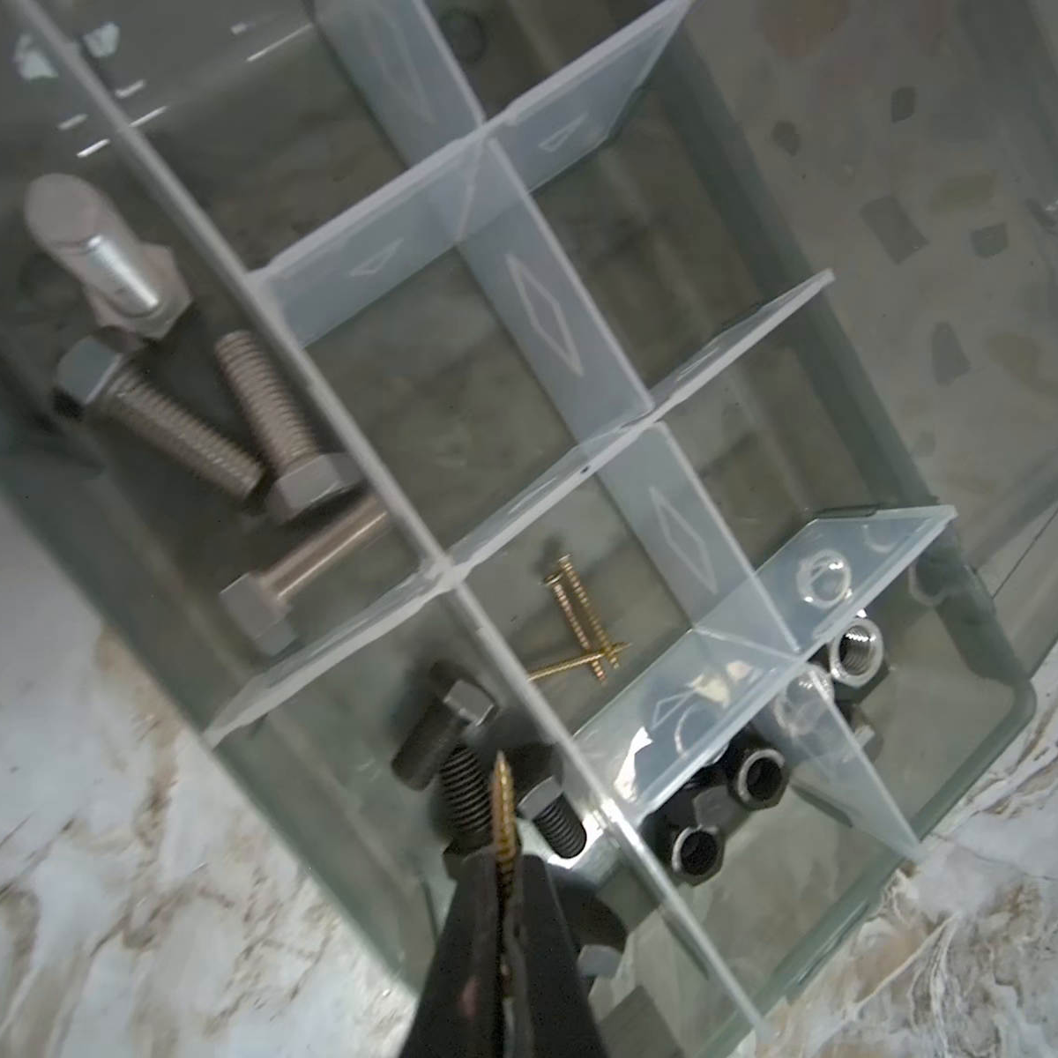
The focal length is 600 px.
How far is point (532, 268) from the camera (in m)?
0.15
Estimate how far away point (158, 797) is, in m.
0.17
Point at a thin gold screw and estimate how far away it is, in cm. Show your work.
Location: (567, 570)
Edge pixels: (560, 557), (615, 666)
Span in pixels = sqrt((615 - 560)^2 + (666 - 557)^2) = 122 px
True span ≈ 4.0 cm
Depth = focal length * true span / span in pixels = 600 * 4.0 / 122 = 19.7 cm
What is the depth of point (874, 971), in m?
0.24
